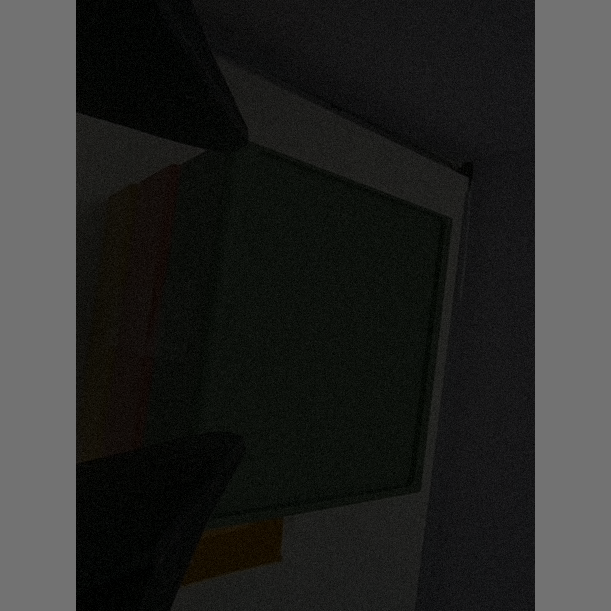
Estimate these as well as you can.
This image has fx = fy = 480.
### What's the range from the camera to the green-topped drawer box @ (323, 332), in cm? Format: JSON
{"estimate_cm": 28.0}

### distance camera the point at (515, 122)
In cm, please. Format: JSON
{"estimate_cm": 62.3}

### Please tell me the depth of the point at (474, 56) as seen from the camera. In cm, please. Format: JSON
{"estimate_cm": 49.3}

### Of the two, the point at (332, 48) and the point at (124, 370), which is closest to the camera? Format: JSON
{"estimate": "point at (124, 370)"}

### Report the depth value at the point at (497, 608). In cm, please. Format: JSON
{"estimate_cm": 64.8}

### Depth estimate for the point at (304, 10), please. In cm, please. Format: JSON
{"estimate_cm": 45.3}

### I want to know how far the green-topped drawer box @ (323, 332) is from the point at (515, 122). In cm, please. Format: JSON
{"estimate_cm": 50.0}

